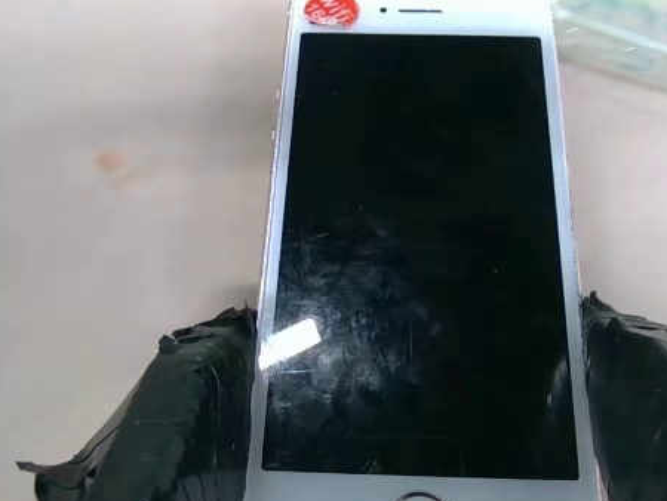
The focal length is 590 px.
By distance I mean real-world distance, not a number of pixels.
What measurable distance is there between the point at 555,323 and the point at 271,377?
4.8cm

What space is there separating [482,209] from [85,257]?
78 mm

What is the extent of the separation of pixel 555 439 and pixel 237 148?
8.8 cm

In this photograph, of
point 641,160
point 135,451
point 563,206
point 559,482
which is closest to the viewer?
point 135,451

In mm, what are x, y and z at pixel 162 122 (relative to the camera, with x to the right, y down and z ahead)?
(-38, -28, 133)

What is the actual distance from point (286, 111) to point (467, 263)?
4.6 centimetres

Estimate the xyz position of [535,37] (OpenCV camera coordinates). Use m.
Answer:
(0.042, -0.044, 0.122)

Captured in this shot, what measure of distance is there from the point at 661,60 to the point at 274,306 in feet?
0.37

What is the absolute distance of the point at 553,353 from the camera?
0.09 m

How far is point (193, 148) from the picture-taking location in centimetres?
13.1

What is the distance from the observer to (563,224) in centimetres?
10.3

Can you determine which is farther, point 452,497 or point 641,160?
point 641,160

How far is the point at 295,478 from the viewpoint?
8.8 centimetres

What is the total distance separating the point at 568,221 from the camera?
10.3cm

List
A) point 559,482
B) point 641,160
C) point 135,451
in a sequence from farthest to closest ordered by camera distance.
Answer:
point 641,160 > point 559,482 > point 135,451

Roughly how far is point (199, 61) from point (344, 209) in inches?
2.41

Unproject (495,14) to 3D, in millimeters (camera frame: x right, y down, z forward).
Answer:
(35, -50, 125)

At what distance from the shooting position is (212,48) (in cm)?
14.2

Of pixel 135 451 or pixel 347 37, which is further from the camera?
pixel 347 37

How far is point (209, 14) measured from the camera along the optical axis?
14.7 centimetres

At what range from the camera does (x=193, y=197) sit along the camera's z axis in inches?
4.96

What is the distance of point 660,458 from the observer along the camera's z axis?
6.7 centimetres

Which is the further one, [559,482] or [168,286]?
[168,286]
